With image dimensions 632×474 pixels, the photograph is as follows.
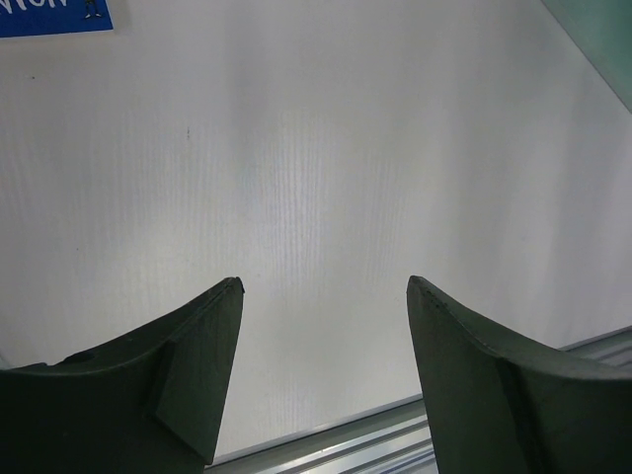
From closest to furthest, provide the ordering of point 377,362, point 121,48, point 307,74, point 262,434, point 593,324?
1. point 121,48
2. point 307,74
3. point 262,434
4. point 377,362
5. point 593,324

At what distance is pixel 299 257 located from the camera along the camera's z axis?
12.46 inches

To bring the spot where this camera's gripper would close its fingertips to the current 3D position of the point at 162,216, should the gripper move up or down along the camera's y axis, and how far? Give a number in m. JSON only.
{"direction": "up", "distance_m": 0.033}

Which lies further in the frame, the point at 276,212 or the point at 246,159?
the point at 276,212

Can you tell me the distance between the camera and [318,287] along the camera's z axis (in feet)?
1.09

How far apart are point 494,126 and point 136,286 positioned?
0.34 metres

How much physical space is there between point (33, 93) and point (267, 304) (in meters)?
0.21

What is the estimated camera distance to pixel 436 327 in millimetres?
107

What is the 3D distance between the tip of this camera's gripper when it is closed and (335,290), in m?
0.20

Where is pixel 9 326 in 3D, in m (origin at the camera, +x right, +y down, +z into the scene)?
(-0.196, 0.056, 0.240)

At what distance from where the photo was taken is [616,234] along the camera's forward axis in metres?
0.52

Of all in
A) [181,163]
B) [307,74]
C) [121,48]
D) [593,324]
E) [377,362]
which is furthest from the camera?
[593,324]

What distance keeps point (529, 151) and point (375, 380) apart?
28.8 centimetres

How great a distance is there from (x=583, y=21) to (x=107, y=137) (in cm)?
43.7

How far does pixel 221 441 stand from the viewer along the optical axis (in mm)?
334

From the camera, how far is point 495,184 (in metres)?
0.39

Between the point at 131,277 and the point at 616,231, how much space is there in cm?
59.4

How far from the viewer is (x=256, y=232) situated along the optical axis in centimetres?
29.4

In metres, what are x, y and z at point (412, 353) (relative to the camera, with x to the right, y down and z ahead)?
(0.097, 0.122, 0.408)

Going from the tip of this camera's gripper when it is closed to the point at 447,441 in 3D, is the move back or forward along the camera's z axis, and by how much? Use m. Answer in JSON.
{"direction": "back", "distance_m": 0.050}

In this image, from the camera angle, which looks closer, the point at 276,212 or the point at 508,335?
the point at 508,335

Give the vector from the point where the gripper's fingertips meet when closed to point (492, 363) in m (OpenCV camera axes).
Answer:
(0.031, 0.005, -0.077)

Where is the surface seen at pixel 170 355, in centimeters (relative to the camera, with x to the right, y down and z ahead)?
(-3.2, 2.5, 8.2)

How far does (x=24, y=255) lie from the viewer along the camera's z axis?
233 millimetres

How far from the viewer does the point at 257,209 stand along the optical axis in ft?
0.95

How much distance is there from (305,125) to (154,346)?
0.23 m

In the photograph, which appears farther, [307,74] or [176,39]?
[307,74]
